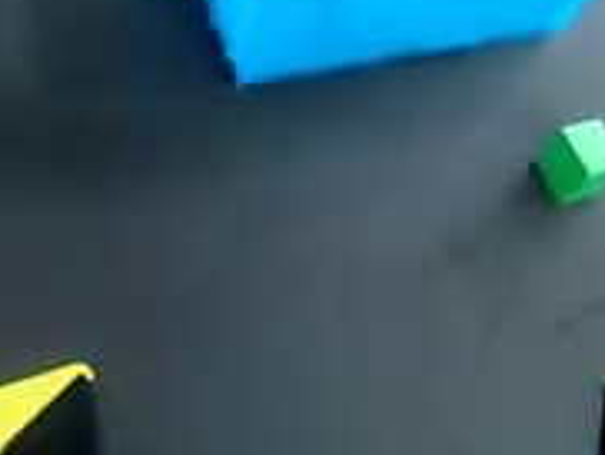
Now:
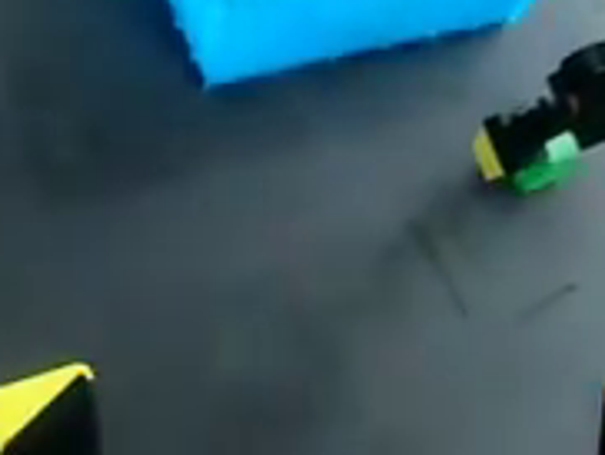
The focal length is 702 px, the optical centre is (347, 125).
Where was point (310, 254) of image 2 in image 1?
[338, 254]
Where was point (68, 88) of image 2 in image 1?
[100, 78]
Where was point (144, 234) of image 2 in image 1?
[169, 226]
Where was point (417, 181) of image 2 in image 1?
[451, 185]
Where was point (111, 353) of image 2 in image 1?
[126, 349]
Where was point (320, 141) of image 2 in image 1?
[354, 142]
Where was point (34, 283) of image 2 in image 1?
[54, 270]
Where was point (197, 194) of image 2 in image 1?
[225, 189]
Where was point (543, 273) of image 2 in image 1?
[577, 286]
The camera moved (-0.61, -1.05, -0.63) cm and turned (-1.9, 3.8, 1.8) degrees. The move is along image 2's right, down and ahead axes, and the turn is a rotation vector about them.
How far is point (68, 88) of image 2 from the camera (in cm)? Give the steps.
Match in image 1: (100, 78)
Lens distortion: too large to triangulate
Estimated depth ≈ 31.4 cm
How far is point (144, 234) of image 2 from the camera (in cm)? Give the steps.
Match in image 1: (169, 226)
Lens distortion: too large to triangulate
Estimated depth ≈ 28.6 cm
